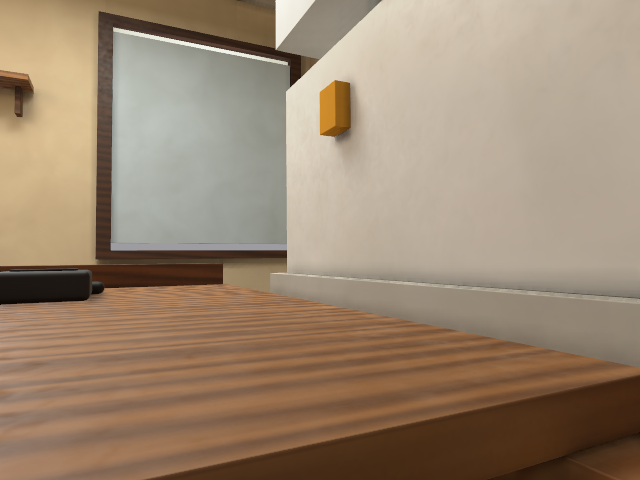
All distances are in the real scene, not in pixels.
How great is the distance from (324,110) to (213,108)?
7.361ft

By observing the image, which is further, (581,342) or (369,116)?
(369,116)

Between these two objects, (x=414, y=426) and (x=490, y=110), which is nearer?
(x=414, y=426)

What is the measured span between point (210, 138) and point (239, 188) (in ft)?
1.384

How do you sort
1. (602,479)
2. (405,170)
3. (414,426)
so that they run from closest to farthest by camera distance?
(414,426), (602,479), (405,170)

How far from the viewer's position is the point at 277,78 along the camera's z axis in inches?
138.14

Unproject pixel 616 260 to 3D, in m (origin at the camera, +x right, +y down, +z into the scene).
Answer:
(0.395, 0.027, 0.584)

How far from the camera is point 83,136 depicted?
114.77 inches

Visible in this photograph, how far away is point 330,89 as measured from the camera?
123.9 centimetres

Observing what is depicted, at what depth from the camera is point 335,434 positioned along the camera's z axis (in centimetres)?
23.7

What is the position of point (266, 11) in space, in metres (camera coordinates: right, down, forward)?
(-0.430, -1.835, 3.519)

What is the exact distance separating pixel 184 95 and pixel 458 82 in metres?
2.753

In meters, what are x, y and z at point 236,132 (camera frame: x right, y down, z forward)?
(-0.637, -0.821, 3.344)

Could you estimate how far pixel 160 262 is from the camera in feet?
10.144

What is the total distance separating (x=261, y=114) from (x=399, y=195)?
2650 millimetres

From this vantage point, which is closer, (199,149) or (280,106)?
(199,149)

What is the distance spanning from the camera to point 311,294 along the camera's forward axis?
134.1 cm

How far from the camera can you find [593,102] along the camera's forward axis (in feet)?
2.014

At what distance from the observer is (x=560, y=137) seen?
0.658 metres

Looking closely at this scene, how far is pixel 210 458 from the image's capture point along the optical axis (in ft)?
0.688

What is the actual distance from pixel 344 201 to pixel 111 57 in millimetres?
2525

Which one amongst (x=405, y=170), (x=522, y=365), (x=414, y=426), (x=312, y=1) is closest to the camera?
(x=414, y=426)

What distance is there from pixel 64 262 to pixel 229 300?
7.652 ft
